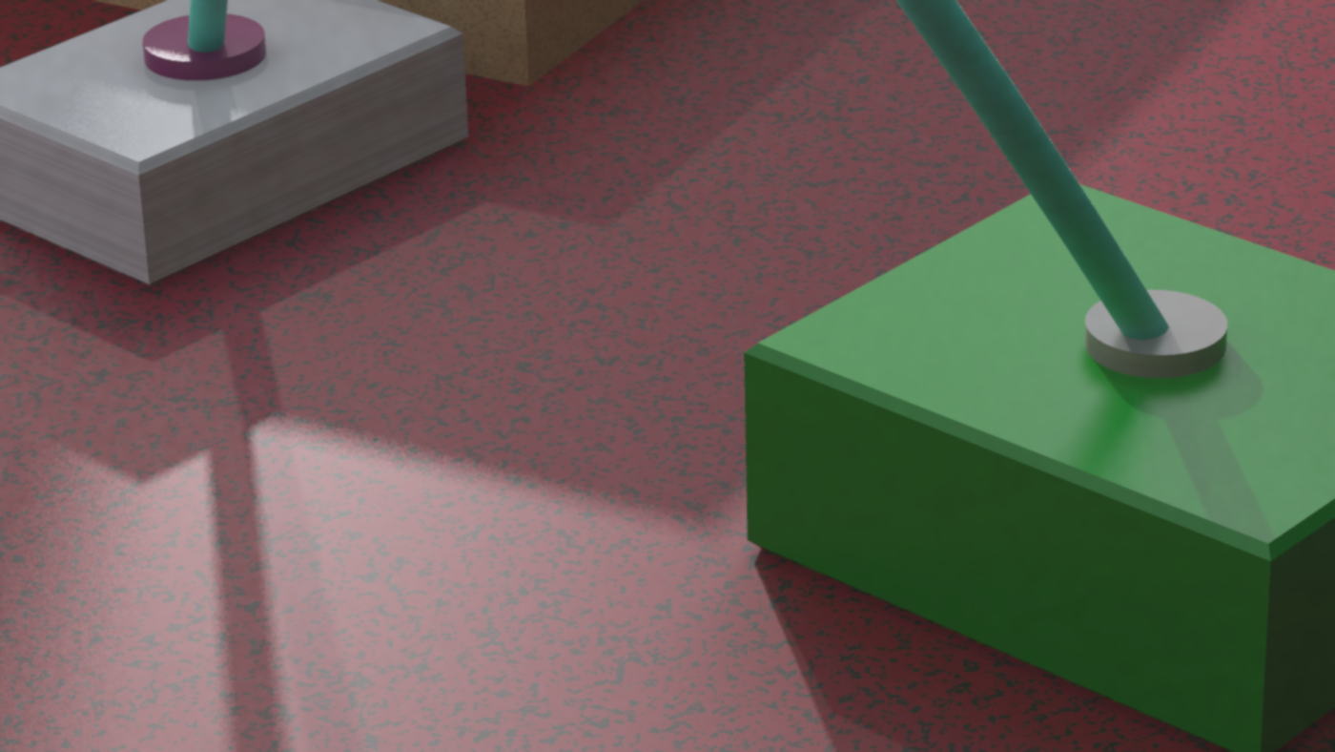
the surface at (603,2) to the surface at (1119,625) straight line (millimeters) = 345
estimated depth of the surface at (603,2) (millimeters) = 1035
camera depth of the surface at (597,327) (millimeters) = 889
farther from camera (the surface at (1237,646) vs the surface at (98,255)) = surface at (98,255)
